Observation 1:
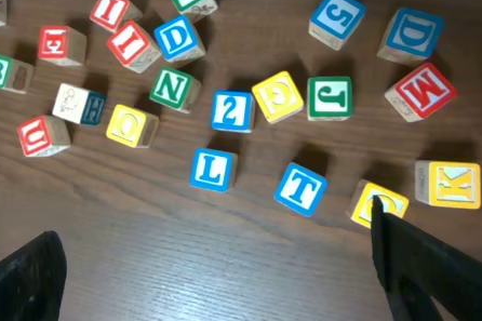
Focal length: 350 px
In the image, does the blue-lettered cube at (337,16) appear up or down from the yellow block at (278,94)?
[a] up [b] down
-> [a] up
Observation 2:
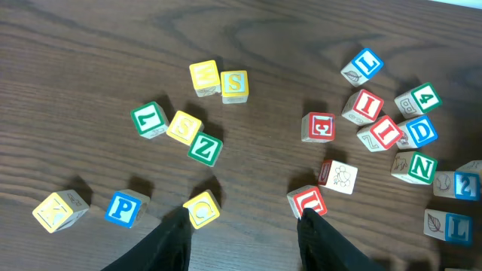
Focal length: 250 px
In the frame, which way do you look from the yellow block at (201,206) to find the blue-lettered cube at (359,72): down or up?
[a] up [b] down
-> [a] up
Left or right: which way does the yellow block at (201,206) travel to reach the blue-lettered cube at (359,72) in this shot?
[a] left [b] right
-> [b] right
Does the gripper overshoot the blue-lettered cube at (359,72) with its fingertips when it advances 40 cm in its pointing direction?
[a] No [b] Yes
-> [b] Yes
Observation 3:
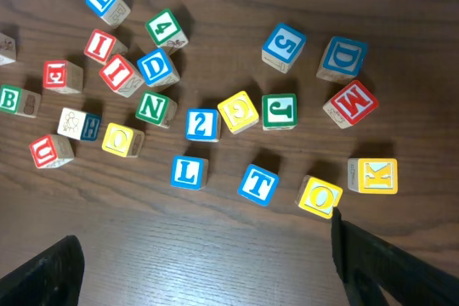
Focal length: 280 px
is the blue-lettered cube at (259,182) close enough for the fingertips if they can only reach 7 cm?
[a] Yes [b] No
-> [b] No
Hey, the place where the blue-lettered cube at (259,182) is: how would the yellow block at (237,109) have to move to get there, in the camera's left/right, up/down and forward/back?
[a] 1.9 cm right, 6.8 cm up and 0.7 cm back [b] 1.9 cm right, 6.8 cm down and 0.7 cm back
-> [b] 1.9 cm right, 6.8 cm down and 0.7 cm back
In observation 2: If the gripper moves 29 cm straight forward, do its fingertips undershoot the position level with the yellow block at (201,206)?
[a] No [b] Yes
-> [a] No
